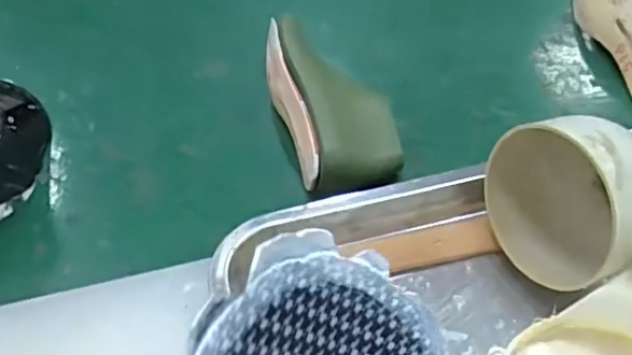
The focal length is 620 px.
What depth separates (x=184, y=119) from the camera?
534 mm

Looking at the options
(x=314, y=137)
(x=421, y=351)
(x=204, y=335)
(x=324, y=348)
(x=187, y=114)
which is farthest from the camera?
(x=187, y=114)

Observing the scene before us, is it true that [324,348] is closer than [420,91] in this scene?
Yes

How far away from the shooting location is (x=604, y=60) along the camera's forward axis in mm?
536

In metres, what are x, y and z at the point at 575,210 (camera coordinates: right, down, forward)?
(0.153, 0.019, 0.361)

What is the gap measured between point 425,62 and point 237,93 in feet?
0.56

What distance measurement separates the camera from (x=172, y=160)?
520 millimetres

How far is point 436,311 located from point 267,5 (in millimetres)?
363

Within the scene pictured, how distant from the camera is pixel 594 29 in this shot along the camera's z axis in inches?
21.78

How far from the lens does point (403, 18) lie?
0.58 m

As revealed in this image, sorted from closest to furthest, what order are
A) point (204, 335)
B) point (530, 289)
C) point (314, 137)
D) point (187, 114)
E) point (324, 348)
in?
point (204, 335), point (324, 348), point (530, 289), point (314, 137), point (187, 114)

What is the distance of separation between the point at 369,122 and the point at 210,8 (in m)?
0.23

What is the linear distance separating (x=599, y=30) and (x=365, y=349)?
19.30 inches

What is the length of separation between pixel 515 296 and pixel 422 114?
210 millimetres

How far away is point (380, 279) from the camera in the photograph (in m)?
0.16

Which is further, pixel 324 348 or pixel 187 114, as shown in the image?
pixel 187 114

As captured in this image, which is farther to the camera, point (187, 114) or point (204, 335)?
point (187, 114)

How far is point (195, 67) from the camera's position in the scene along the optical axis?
1.821 ft

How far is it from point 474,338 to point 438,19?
1.104 ft

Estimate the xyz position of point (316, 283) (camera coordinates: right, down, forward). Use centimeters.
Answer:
(0.0, 2.5, 14.3)

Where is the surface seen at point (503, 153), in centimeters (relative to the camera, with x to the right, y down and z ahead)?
(10.7, -1.4, 35.2)

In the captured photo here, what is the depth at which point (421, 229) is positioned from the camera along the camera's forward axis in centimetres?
37.9

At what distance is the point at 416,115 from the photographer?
523 mm
